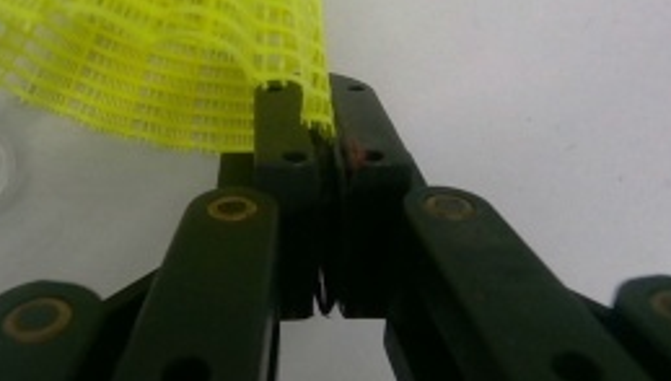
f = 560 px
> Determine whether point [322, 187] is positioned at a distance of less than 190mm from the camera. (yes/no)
Yes
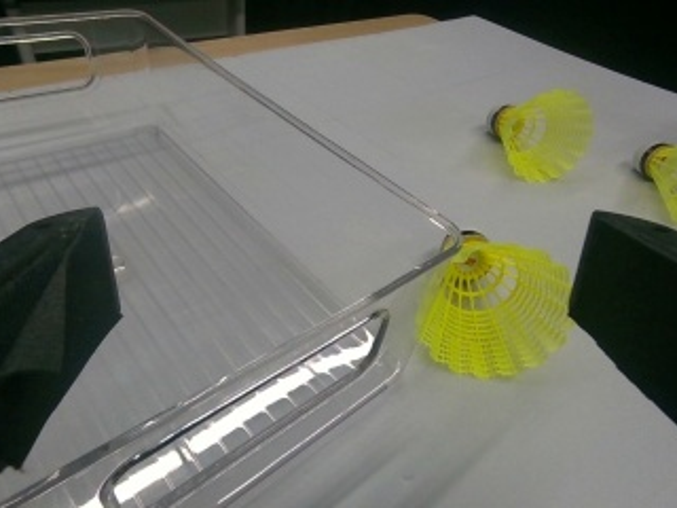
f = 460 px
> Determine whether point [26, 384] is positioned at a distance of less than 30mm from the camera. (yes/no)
No
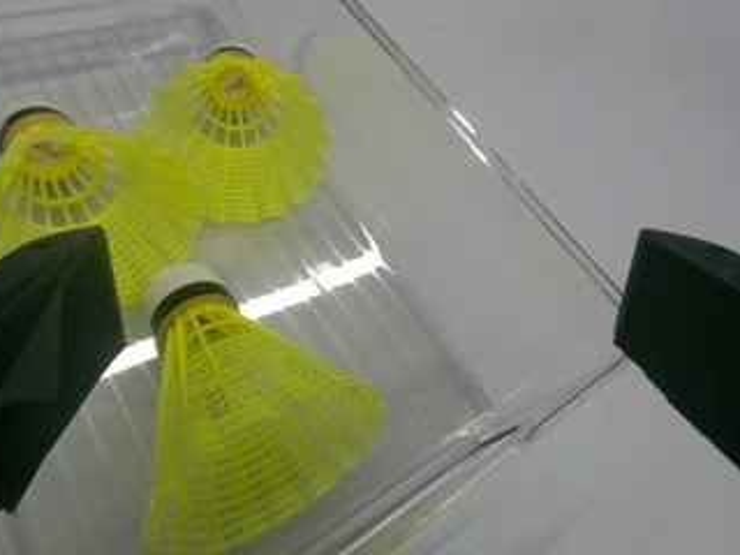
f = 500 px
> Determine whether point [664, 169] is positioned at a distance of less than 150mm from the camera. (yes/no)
No
